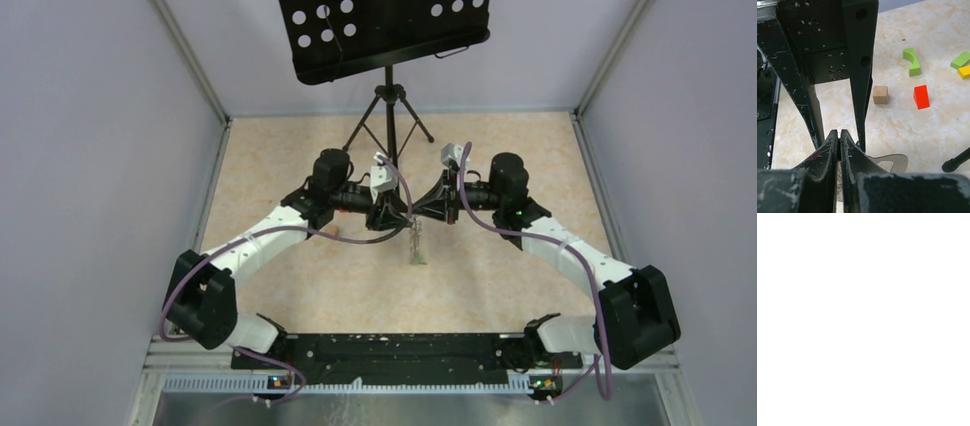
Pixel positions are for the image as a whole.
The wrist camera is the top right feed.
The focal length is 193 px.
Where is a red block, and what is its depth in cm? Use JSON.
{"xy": [920, 97], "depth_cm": 40.5}
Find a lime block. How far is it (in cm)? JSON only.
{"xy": [963, 59], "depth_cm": 44.6}
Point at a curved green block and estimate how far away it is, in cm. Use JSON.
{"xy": [911, 61], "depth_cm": 49.0}
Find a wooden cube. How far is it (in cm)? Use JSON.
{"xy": [881, 94], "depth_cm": 41.9}
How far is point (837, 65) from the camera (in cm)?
17.4
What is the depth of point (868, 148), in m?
0.387
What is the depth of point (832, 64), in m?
0.173
